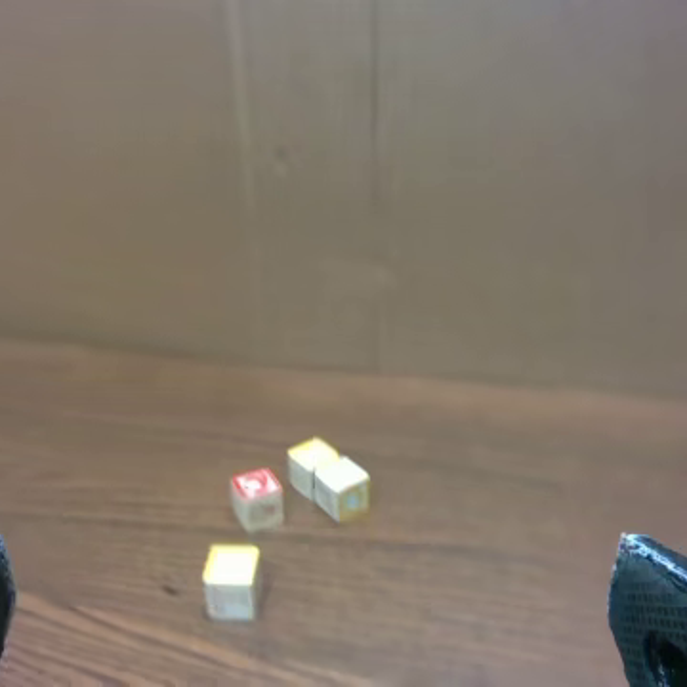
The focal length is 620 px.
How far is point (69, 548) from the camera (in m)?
0.44
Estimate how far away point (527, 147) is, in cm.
55.1
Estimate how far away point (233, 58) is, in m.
0.61
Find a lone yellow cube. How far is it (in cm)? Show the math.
Pixel: (231, 577)
Opposite edges: (203, 582), (258, 582)
Apparent size = 258 - 203 = 55 px
True size ~ 3.3 cm
Depth = focal length * true size / apparent size = 620 * 3.3 / 55 = 37.2 cm
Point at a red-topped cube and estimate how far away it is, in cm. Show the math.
Pixel: (258, 499)
Opposite edges: (257, 470), (257, 531)
Apparent size = 531 - 470 = 61 px
True size ~ 4.4 cm
Depth = focal length * true size / apparent size = 620 * 4.4 / 61 = 44.7 cm
